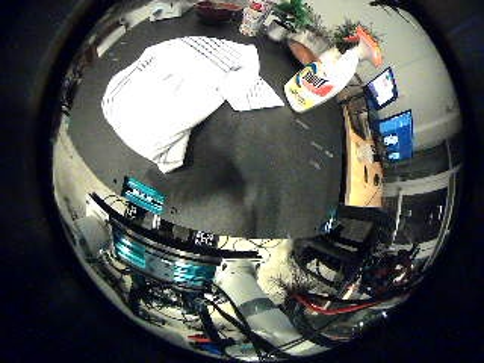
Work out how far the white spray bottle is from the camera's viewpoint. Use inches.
8.4 in
